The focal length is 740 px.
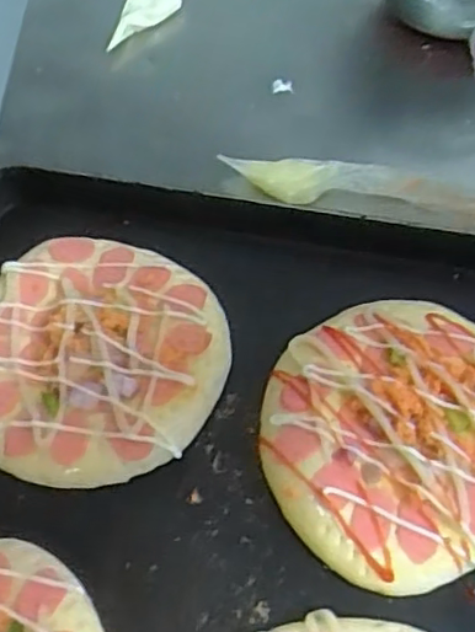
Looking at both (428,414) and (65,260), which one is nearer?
(428,414)

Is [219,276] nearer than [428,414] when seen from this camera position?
No

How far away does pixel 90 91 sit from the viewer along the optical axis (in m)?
0.593

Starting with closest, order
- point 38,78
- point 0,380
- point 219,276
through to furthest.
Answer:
point 0,380
point 219,276
point 38,78

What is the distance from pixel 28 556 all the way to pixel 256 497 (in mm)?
118

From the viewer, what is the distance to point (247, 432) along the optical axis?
421 mm

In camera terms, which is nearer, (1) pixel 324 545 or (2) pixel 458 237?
(1) pixel 324 545

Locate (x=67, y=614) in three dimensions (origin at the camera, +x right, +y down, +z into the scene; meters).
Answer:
(-0.080, 0.140, 0.360)

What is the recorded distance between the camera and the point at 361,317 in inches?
16.94

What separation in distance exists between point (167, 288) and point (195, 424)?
8.3 cm

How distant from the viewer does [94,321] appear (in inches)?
16.66

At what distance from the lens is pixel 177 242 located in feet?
1.633

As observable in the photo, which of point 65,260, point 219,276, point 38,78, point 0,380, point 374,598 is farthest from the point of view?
point 38,78

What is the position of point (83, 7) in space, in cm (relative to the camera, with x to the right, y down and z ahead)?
(-13.8, -27.5, 64.7)

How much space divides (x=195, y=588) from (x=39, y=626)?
0.248ft

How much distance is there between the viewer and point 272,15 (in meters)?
0.624

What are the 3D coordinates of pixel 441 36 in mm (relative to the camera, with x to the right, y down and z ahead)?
(163, -223, 576)

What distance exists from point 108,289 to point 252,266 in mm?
105

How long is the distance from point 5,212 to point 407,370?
0.285 m

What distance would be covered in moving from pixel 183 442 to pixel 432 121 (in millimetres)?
372

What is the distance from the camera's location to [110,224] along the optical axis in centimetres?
49.7

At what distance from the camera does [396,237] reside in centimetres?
46.3

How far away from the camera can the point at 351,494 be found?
0.376m
